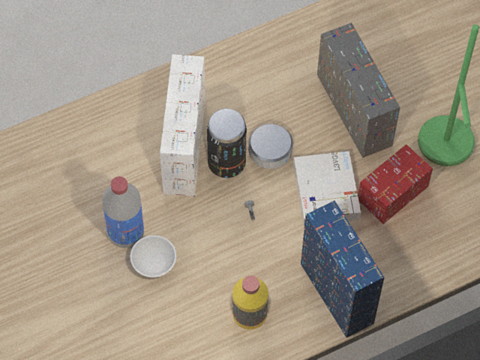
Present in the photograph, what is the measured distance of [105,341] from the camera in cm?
268.6

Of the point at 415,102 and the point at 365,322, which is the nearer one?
the point at 365,322

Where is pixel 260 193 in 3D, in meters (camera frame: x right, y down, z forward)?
(0.039, 0.025, 2.830)

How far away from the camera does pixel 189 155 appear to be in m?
2.685

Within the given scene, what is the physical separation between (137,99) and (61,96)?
0.771m

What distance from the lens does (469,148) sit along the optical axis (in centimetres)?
286.4

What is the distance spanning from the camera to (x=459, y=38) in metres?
2.999

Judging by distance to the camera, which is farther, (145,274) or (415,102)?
(415,102)

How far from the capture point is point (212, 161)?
2.805 m

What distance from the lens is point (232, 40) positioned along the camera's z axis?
2993 millimetres

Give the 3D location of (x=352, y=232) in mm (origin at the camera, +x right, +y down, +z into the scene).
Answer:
(193, 91, 2563)

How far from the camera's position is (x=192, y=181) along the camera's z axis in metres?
2.773

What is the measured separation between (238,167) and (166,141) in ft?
0.598

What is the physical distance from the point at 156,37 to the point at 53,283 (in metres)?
1.152

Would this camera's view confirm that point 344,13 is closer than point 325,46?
No

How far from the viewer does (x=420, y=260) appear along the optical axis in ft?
9.075

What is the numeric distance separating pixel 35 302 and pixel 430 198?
2.516 ft
